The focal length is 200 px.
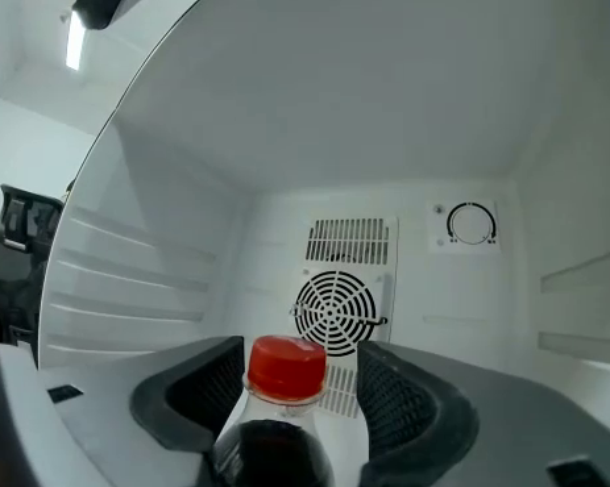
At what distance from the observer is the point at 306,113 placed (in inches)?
5.38

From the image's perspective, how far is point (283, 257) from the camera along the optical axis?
23.7 centimetres

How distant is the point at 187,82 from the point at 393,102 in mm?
151

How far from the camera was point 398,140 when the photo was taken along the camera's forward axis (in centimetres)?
14.3

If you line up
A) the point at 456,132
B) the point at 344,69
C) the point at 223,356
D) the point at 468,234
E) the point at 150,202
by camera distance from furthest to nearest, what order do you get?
1. the point at 150,202
2. the point at 468,234
3. the point at 456,132
4. the point at 344,69
5. the point at 223,356

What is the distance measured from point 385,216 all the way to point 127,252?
10.62 inches

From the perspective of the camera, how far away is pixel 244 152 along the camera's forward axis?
7.49 inches

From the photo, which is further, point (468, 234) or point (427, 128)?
point (468, 234)

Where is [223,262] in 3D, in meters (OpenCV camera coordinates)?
(-0.115, 0.027, 0.267)

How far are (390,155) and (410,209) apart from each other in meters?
0.057

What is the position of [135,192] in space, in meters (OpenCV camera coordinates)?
(-0.180, -0.054, 0.168)

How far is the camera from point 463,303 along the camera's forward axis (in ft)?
0.452

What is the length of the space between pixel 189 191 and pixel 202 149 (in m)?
0.059

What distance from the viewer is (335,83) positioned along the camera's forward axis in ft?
0.356

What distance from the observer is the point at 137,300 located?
172mm

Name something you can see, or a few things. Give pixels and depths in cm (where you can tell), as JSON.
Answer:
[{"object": "bottle", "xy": [270, 466]}, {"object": "round fan grille", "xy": [337, 307], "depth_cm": 18.0}]

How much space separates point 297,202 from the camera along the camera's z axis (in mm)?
251

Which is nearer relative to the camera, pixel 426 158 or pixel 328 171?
pixel 426 158
